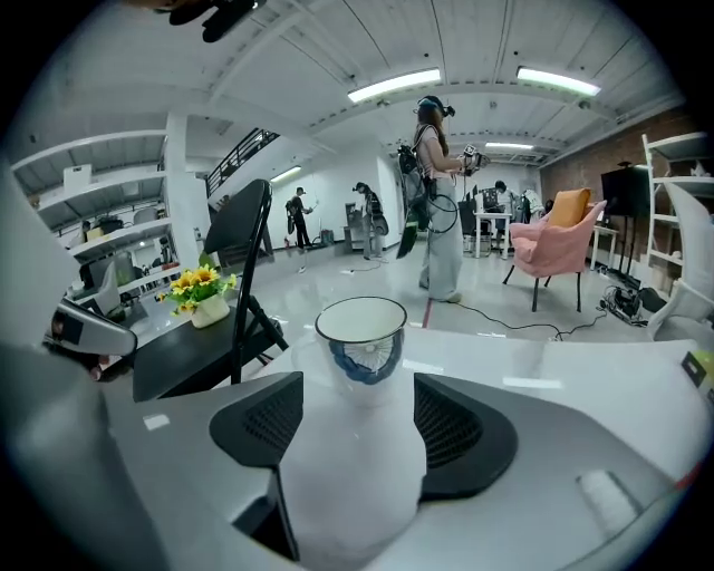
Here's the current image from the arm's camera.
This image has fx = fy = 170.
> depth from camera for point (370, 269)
about 99.9in
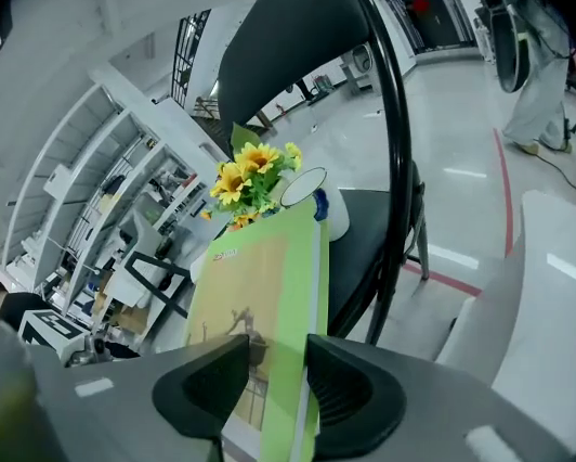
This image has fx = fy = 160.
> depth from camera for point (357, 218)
about 10.0in
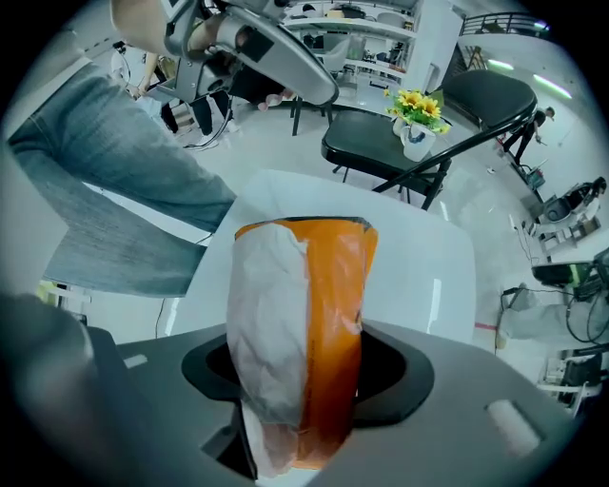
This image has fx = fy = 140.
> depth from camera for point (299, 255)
about 2.9in
